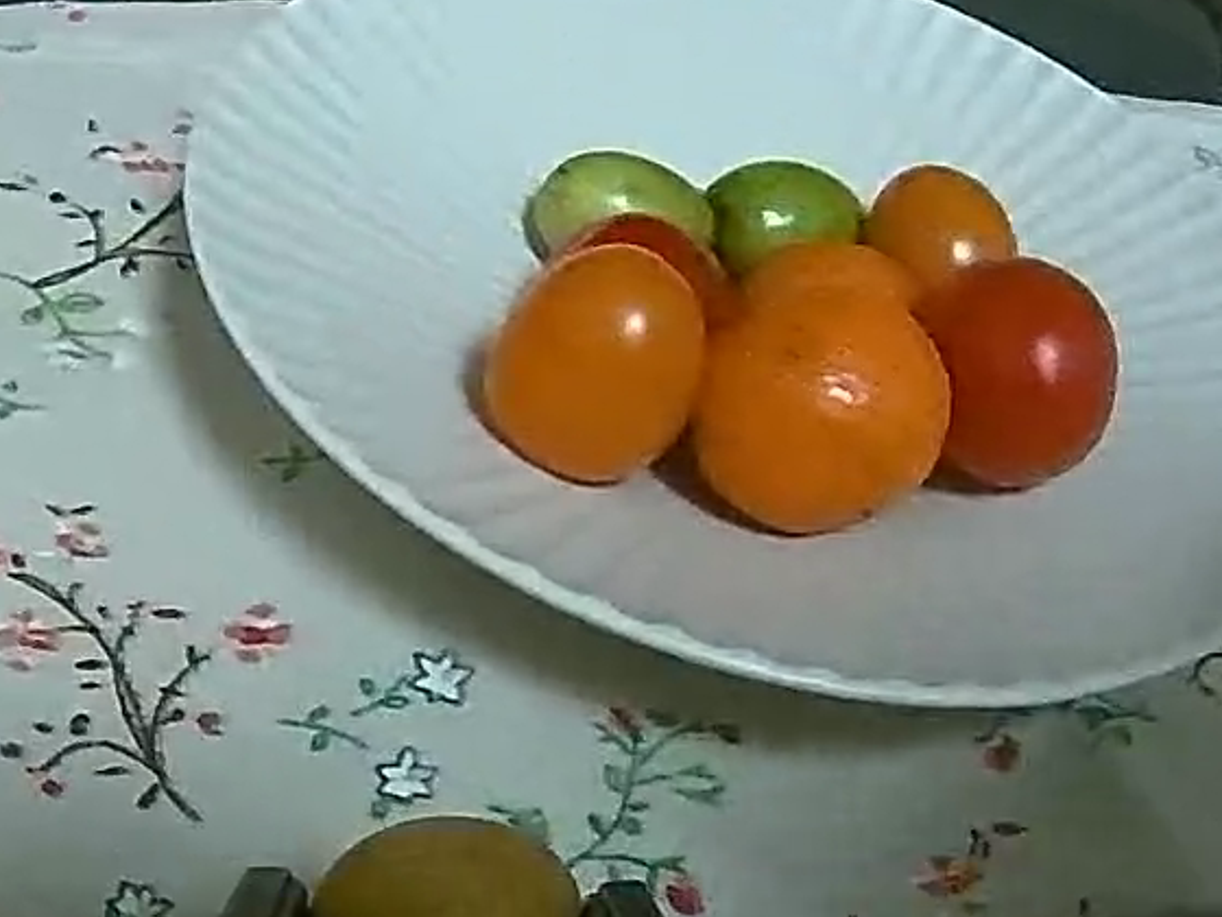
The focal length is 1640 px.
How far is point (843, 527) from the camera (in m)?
0.262
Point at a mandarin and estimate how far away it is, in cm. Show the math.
Pixel: (819, 402)
Opposite edges: (782, 533), (860, 287)
Size in the image = √((860 - 782)² + (533 - 287)²) = 258 px
Physical size ≈ 4.1 cm
Depth = focal length · physical size / size in the image = 1640 · 4.1 / 258 = 26.1 cm
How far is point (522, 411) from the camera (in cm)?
25.0
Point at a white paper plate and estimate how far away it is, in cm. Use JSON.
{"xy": [1168, 621], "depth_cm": 23.5}
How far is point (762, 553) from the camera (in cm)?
26.0
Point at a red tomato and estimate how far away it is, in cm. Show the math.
Pixel: (1026, 367)
Opposite edges: (1007, 258), (1038, 483)
Size in the image = √((1038 - 1007)² + (483 - 258)²) = 227 px
Physical size ≈ 3.9 cm
Depth = focal length · physical size / size in the image = 1640 · 3.9 / 227 = 28.2 cm
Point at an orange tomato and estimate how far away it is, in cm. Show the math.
Pixel: (594, 361)
Opposite edges: (528, 462), (675, 266)
Size in the image = √((675 - 528)² + (462 - 266)²) = 245 px
Physical size ≈ 3.8 cm
Depth = focal length · physical size / size in the image = 1640 · 3.8 / 245 = 25.4 cm
